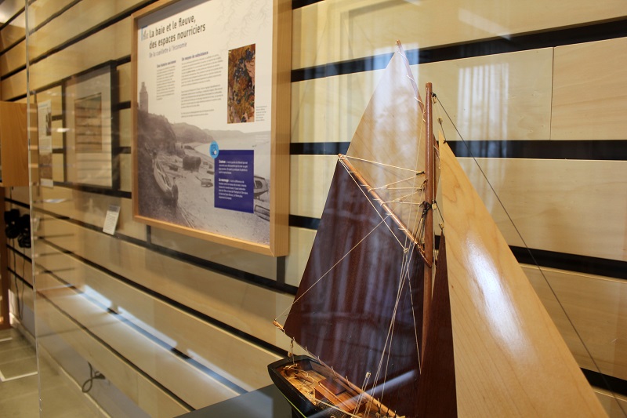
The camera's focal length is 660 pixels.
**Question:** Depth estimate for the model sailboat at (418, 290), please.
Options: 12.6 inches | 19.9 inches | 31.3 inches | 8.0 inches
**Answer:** 31.3 inches

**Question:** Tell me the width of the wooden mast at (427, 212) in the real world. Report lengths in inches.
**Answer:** 0.3 inches.

